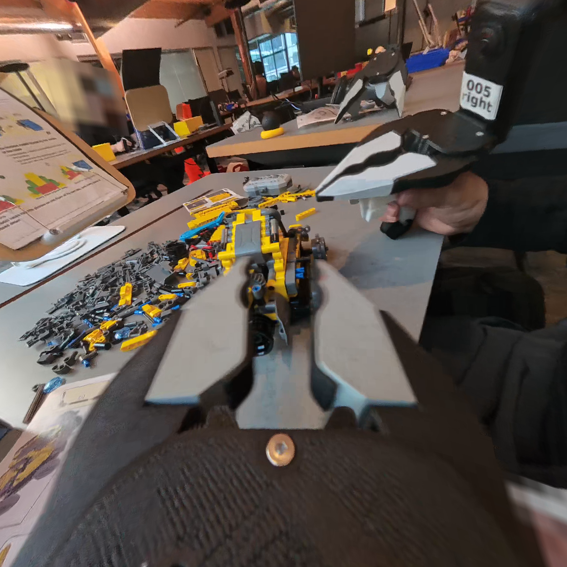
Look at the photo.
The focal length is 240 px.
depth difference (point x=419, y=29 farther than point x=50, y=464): 326.2 cm
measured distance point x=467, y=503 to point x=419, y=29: 538.3 cm
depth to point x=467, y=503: 4.3 cm
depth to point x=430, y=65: 202.6 cm
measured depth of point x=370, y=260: 28.6 cm
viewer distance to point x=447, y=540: 3.9 cm
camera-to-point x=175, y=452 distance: 4.9 cm
